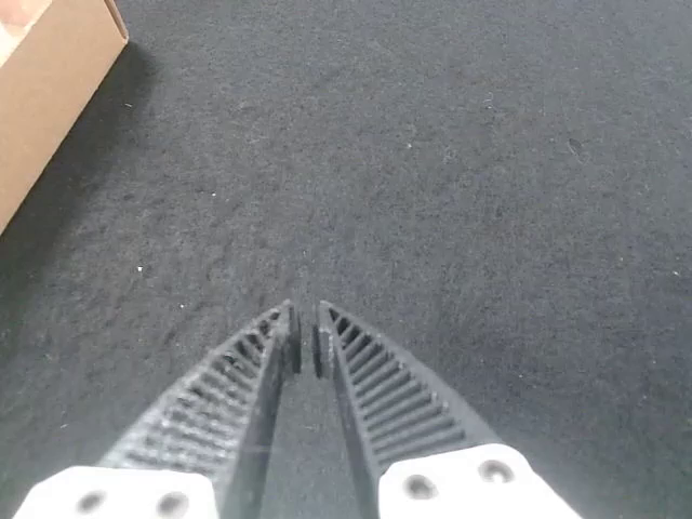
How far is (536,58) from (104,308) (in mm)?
231

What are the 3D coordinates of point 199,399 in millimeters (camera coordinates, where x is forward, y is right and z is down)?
(98, -28, 29)

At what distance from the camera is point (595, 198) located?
0.686 feet

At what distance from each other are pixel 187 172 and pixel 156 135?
0.093 ft

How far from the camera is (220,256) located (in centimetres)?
20.5

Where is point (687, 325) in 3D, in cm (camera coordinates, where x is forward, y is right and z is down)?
(18.4, 13.1, 2.7)

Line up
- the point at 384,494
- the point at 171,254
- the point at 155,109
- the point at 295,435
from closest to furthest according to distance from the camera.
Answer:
the point at 384,494 → the point at 295,435 → the point at 171,254 → the point at 155,109

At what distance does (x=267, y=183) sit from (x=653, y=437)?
177 mm

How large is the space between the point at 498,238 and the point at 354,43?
13.0cm

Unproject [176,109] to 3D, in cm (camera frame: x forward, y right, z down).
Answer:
(24.2, -8.0, -7.1)

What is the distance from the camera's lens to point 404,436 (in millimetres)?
90

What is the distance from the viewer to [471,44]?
251 millimetres

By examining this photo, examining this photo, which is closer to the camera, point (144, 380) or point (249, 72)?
point (144, 380)

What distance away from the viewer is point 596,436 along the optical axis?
16.9cm

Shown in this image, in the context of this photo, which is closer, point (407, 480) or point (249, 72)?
point (407, 480)

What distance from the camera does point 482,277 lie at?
196mm

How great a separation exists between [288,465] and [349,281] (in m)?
0.071

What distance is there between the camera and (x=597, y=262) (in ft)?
0.645

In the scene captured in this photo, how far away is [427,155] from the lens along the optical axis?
0.730ft

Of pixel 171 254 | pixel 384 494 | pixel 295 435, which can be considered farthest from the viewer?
pixel 171 254

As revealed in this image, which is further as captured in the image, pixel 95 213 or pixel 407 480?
pixel 95 213

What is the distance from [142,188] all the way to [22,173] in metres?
0.049

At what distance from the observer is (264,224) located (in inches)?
8.30
